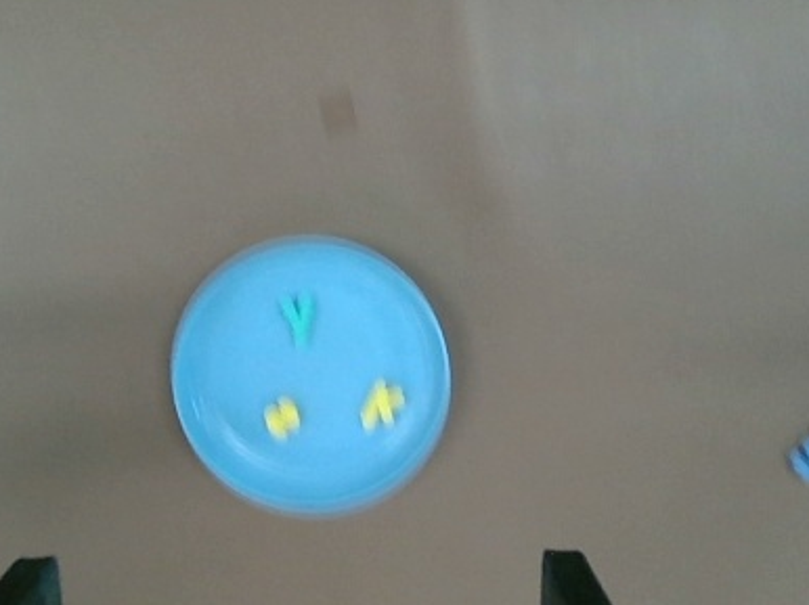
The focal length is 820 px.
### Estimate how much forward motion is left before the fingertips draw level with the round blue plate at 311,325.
Approx. 430 mm.

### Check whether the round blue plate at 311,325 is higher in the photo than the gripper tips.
Yes.

